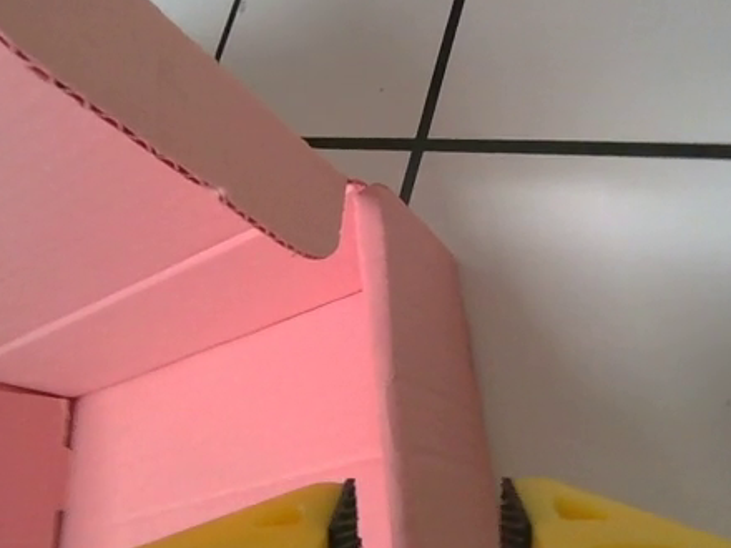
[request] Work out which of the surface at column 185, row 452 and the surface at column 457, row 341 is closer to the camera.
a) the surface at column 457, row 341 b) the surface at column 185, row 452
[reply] a) the surface at column 457, row 341
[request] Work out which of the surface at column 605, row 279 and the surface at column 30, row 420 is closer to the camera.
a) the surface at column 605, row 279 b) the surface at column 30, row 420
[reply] a) the surface at column 605, row 279
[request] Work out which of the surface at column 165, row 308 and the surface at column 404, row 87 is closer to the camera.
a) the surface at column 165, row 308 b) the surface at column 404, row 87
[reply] a) the surface at column 165, row 308
